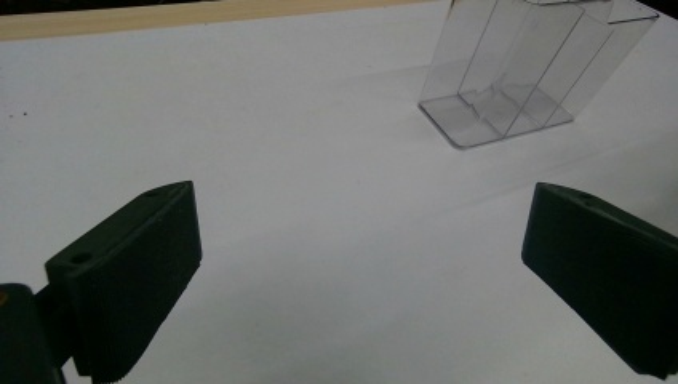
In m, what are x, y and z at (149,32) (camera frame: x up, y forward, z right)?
(0.146, 0.316, -0.174)

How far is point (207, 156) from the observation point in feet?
0.74

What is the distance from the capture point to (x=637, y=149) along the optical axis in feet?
0.92

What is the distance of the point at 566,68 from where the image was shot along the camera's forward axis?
0.747 feet

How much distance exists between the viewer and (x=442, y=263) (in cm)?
19.3

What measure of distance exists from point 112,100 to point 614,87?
0.45m

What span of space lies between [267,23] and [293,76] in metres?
0.10

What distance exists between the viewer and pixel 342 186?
0.727ft

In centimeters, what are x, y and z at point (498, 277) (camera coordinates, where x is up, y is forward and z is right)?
(-4.7, 19.1, 8.8)

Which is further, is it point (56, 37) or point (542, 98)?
point (56, 37)

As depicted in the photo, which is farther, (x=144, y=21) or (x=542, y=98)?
(x=144, y=21)

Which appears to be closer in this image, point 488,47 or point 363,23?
point 488,47

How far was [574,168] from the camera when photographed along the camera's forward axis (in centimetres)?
25.7

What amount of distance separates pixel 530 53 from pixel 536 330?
0.508 feet

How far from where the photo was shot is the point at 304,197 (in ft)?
0.70

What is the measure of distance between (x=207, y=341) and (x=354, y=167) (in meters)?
0.13

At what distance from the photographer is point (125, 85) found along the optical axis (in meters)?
0.26

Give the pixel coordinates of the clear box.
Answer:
(520, 72)
